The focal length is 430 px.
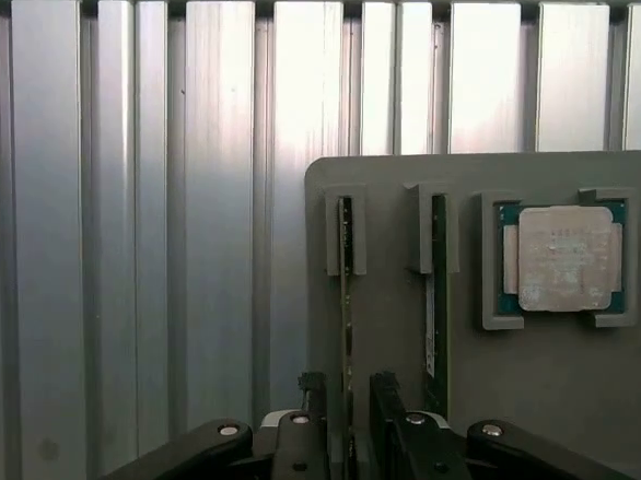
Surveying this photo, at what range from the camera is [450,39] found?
0.192 meters

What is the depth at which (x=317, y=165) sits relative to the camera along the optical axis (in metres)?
0.188

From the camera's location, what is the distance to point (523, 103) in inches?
7.57

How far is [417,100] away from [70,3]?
16.1cm

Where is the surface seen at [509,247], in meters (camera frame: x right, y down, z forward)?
(0.076, 0.003, 0.174)

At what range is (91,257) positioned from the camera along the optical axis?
0.197m

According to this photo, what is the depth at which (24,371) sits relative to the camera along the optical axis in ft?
0.651

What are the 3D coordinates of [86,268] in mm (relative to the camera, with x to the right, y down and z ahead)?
(-108, 13, 197)

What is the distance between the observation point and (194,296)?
0.644 feet

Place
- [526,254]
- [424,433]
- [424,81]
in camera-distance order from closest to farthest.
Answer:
[424,433] < [526,254] < [424,81]

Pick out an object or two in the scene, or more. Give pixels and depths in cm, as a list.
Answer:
- ram [347, 296]: 17.7 cm
- holder [542, 395]: 18.7 cm
- ribbed metal desk [138, 198]: 19.7 cm
- processor [563, 258]: 17.2 cm

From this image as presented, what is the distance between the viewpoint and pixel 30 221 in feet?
0.645

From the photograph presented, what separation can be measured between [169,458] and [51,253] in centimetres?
15.1

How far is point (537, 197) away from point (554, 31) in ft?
0.249

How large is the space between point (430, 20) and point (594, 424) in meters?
0.194

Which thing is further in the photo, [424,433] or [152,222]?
[152,222]

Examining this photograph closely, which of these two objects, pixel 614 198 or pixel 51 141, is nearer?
pixel 614 198

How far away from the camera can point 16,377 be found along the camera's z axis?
19.9 cm
